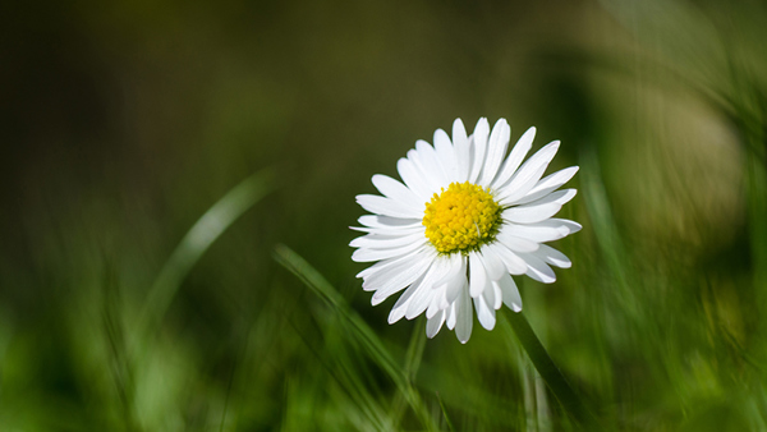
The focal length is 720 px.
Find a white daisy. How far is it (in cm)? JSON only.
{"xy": [463, 226], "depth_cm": 7.1}
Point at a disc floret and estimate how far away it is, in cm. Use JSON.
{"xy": [462, 217], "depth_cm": 7.2}
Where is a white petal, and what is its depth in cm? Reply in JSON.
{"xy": [386, 240], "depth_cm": 7.6}
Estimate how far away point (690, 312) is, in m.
0.089
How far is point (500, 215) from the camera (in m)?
0.073
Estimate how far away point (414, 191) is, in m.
0.082
